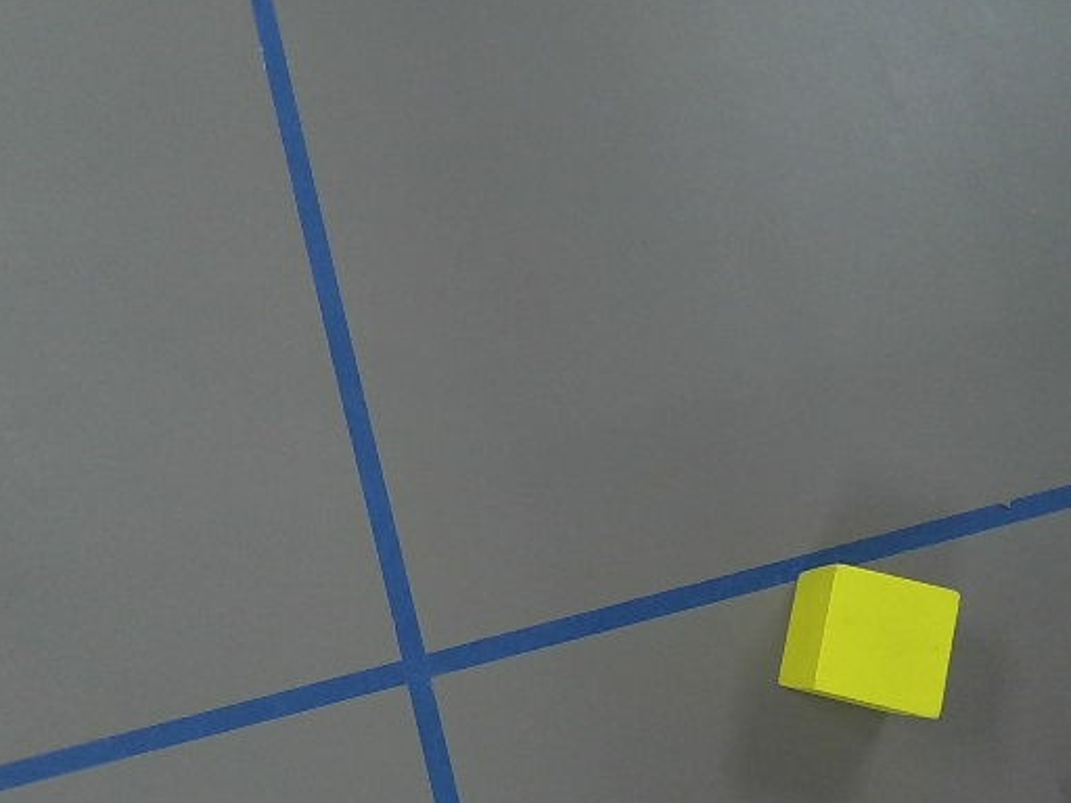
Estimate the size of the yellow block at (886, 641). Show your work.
Actual size: about 6.1 cm
Endpoints: (791, 623), (949, 653)
Apparent size = sqrt((949 - 791)^2 + (653 - 623)^2) = 161 px
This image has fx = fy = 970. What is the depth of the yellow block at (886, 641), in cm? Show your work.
Distance = focal length * actual size / apparent size = 970 * 6.1 / 161 = 36.8 cm
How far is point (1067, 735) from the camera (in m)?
0.413
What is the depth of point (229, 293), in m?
0.431
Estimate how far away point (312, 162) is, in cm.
44.2
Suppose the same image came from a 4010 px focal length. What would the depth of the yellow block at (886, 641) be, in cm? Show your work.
Distance = focal length * actual size / apparent size = 4010 * 6.1 / 161 = 151.9 cm
